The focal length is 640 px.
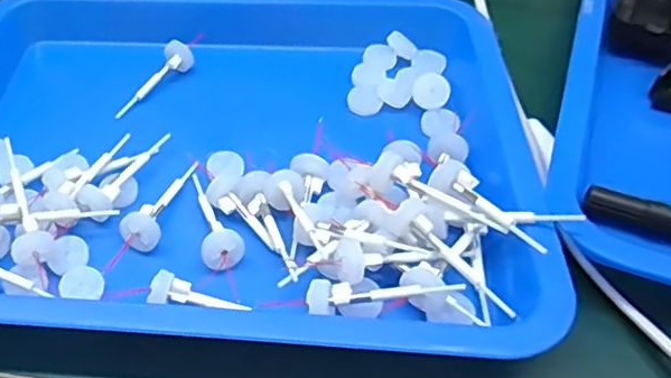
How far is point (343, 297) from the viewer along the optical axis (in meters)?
0.297

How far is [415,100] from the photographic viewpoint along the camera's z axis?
402 mm

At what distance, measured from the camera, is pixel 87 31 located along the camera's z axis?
43.0 cm

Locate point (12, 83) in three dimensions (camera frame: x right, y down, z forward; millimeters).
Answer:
(-213, -70, 394)

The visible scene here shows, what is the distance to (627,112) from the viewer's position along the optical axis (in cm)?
42.4

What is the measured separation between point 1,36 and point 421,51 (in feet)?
0.912

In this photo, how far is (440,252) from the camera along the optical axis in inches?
12.28

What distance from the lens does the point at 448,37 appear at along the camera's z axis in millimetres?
433

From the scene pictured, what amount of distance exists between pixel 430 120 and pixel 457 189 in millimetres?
74

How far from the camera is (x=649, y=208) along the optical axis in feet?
1.150

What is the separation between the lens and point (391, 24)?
1.429ft

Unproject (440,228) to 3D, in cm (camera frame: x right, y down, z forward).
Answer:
(4.7, 1.9, 32.1)

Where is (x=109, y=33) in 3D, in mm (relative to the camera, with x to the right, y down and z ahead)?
(-161, -111, 435)

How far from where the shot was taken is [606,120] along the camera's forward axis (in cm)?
41.7
